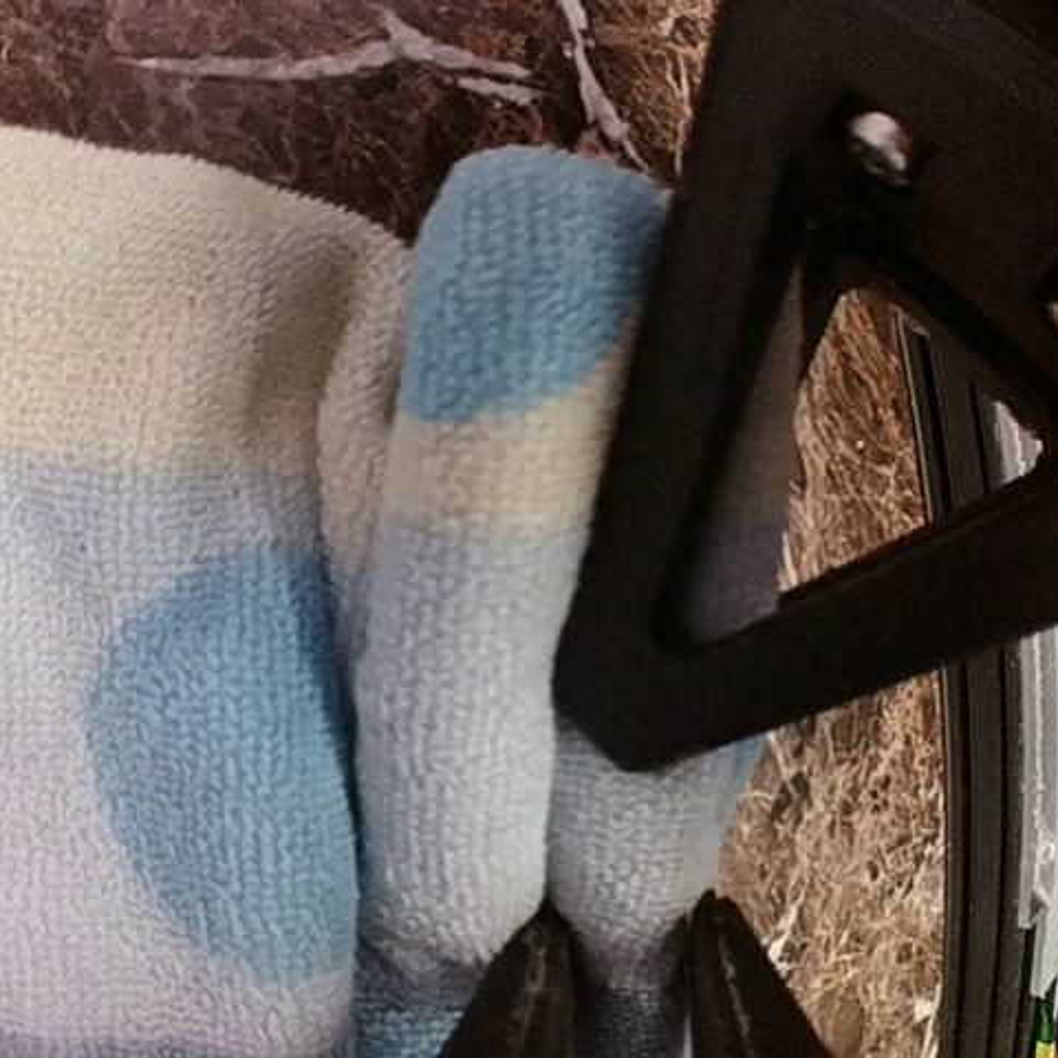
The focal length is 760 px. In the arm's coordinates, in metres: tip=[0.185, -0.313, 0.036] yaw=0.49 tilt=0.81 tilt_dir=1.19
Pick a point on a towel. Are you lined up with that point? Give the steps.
Towel: at (265, 457)
Spot straight below the gripper: (630, 932)
Gap right in the picture ≈ -0.043 m
Gap up in the picture ≈ 0.062 m
Picture right, in the arm's axes = (cos(yaw), sin(yaw)) = (cos(0.49), sin(0.49)) = (0.882, 0.471)
Picture up, in the arm's axes = (-sin(yaw), cos(yaw)) = (-0.471, 0.882)
Move = gap right · picture right + gap up · picture up = -0.043 · (0.882, 0.471) + 0.062 · (-0.471, 0.882) = (-0.067, 0.034) m
Target = tip + move = (0.185, -0.313) + (-0.067, 0.034) = (0.118, -0.279) m
Distance to move = √((-0.067)² + 0.034²) = 0.075 m
Lined up (within 0.02 m)? 0.075 ≥ 0.02, so no
